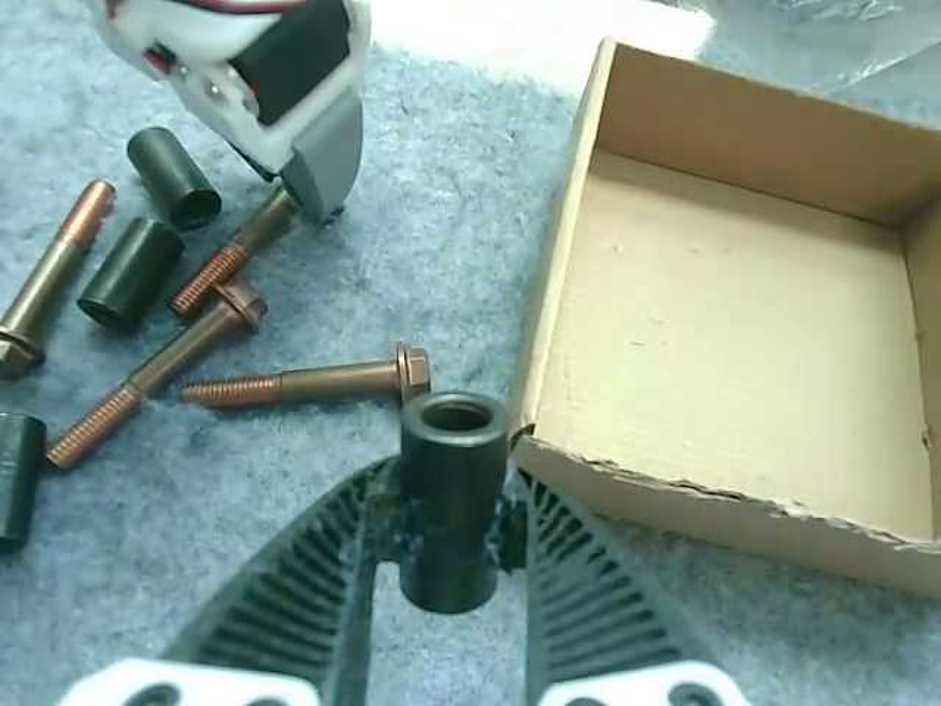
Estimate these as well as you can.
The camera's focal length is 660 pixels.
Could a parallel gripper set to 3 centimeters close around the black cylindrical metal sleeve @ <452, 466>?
Yes.
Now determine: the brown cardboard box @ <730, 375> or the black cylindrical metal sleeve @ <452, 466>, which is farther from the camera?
brown cardboard box
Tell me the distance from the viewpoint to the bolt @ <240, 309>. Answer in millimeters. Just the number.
205
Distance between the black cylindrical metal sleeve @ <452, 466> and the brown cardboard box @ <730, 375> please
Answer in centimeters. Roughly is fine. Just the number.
16
